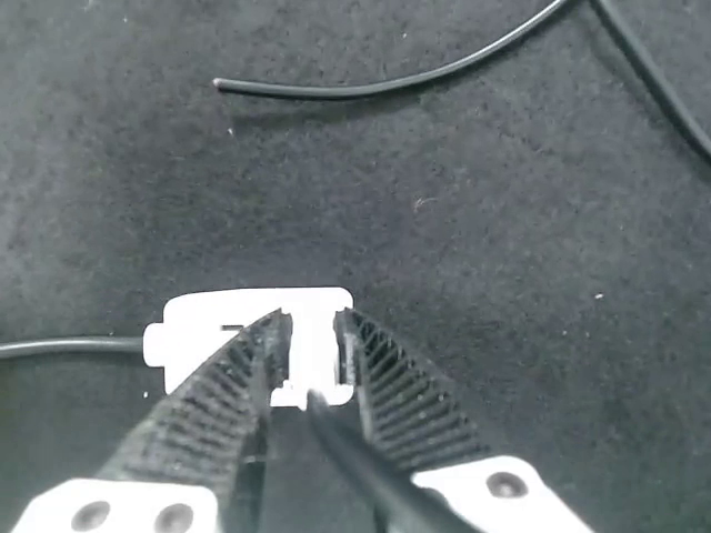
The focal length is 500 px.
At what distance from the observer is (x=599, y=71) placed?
0.141 meters

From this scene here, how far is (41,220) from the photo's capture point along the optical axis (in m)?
0.149

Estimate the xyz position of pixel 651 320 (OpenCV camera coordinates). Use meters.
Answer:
(0.084, 0.017, 0.141)

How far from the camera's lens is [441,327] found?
0.472 feet

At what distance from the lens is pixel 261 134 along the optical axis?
0.476ft

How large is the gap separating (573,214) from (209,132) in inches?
4.17

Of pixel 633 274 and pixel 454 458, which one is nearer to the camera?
pixel 454 458

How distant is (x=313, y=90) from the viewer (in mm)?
144

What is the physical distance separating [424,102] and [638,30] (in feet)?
0.203

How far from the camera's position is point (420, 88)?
0.143 m

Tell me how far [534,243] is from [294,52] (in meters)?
0.087

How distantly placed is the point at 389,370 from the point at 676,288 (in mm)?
91

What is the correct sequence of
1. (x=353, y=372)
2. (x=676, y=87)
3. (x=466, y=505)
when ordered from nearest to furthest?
1. (x=466, y=505)
2. (x=353, y=372)
3. (x=676, y=87)

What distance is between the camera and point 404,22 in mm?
143

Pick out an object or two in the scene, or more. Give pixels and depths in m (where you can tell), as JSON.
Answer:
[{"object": "white block", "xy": [212, 327], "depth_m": 0.134}, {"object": "small white plug", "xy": [312, 360], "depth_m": 0.122}, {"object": "black cable", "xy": [356, 455]}]

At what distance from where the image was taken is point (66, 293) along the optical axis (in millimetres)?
149

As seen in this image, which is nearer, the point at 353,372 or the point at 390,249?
the point at 353,372

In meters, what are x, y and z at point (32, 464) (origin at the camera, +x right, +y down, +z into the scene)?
(-0.094, 0.061, 0.150)
